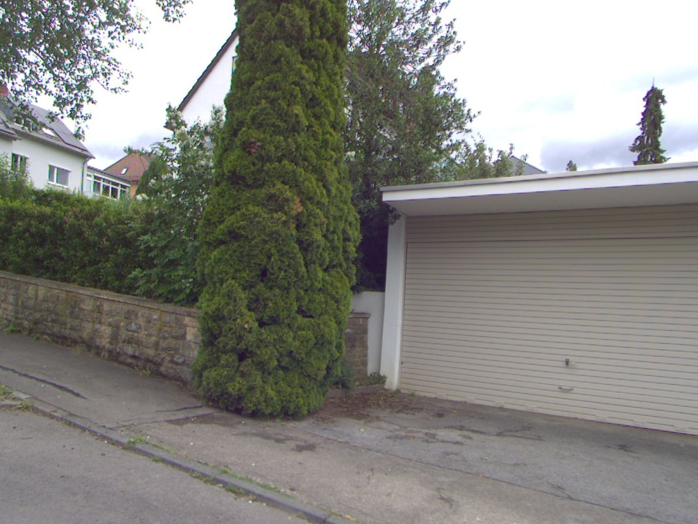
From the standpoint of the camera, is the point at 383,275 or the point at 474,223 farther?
the point at 383,275

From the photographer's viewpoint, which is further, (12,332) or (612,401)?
(12,332)

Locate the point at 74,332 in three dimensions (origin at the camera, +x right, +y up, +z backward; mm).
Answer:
(-4240, -1046, -7963)

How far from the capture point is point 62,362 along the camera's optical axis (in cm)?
712

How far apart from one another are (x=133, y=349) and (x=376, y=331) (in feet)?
13.9

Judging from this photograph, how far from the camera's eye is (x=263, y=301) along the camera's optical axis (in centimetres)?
598

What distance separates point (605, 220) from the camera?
788 cm

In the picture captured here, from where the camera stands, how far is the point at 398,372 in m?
9.21

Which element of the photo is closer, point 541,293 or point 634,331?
point 634,331

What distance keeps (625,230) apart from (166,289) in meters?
6.57

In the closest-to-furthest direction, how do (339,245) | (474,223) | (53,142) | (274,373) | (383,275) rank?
(274,373) < (339,245) < (474,223) < (383,275) < (53,142)

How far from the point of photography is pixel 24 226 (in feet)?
30.0

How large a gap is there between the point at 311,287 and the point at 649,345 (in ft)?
15.9

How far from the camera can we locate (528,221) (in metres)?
8.42

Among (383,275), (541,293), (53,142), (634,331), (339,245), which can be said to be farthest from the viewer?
(53,142)

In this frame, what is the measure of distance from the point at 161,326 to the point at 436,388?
459cm

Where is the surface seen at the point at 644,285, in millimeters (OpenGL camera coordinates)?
(4134, -318, -7546)

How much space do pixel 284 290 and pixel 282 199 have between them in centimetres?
101

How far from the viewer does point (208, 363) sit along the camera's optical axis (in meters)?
6.04

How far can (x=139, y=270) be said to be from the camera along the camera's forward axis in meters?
7.34

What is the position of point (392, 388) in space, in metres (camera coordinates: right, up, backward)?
(0.77, -2.13, -9.14)

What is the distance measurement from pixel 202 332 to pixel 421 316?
4339mm

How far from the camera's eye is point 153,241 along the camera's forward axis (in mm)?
7221
